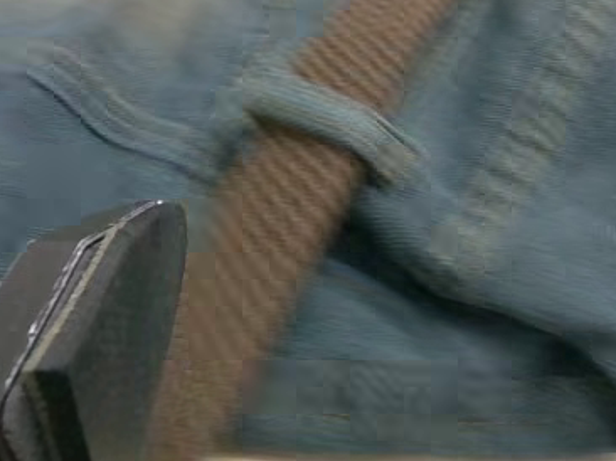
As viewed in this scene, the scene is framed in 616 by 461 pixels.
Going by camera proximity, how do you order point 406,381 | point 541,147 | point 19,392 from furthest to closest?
point 541,147 > point 406,381 > point 19,392

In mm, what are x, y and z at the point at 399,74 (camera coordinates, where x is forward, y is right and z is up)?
(183, 25, 43)

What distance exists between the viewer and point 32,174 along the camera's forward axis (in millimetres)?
167

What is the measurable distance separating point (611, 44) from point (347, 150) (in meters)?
0.09

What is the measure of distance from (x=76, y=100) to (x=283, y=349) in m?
0.09

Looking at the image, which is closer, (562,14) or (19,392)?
(19,392)

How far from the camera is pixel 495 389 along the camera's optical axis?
0.14 metres

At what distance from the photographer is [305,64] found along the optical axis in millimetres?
181

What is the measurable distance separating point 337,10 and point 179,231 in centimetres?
12.3

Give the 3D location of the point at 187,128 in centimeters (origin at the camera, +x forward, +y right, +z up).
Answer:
(18.0, -3.2, 2.7)

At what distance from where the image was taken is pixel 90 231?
0.264ft

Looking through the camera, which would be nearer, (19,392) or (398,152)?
(19,392)

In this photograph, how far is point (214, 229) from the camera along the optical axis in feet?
0.51

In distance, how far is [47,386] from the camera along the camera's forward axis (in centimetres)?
6.2

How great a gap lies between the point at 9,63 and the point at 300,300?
11.1 centimetres

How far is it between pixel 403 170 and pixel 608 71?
7.7cm

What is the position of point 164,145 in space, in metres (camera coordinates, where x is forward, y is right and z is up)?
(0.177, -0.038, 0.022)

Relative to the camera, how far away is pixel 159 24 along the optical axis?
206mm

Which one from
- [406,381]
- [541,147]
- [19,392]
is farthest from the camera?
[541,147]

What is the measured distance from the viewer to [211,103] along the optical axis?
0.19 m

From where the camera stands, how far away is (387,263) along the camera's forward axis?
0.15 m

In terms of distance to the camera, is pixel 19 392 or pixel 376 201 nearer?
pixel 19 392

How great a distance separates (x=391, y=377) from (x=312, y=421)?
0.72 inches
